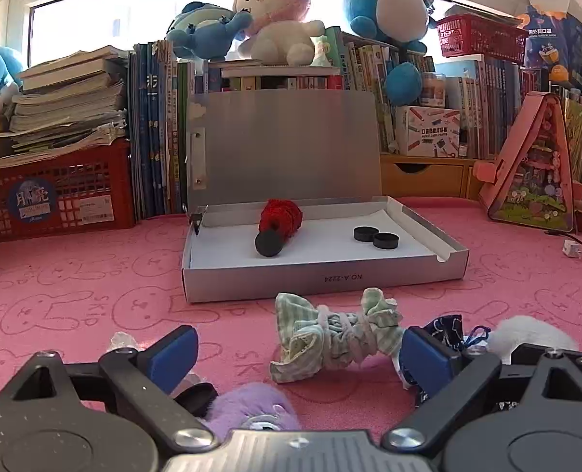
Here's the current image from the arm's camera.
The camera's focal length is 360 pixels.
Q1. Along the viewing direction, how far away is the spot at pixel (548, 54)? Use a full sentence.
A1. The range from the camera to the spot at pixel (548, 54) is 65 centimetres.

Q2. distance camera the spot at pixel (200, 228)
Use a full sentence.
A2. The spot at pixel (200, 228) appears at a camera distance of 51 centimetres.

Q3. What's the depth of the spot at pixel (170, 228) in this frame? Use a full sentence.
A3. As far as I can tell, the spot at pixel (170, 228) is 54 centimetres from the camera.

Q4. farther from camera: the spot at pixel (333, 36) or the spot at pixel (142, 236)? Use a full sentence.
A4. Of the two, the spot at pixel (333, 36) and the spot at pixel (142, 236), the farther is the spot at pixel (333, 36).

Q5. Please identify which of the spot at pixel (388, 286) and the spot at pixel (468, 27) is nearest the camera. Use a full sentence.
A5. When the spot at pixel (388, 286) and the spot at pixel (468, 27) are compared by distance to the camera, the closer is the spot at pixel (388, 286).

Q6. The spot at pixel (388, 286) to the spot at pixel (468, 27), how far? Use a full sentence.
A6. A string stretched from the spot at pixel (388, 286) to the spot at pixel (468, 27) would measure 62 centimetres.

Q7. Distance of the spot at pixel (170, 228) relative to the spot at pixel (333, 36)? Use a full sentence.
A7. The real-world distance between the spot at pixel (333, 36) and the spot at pixel (170, 228) is approximately 44 centimetres.

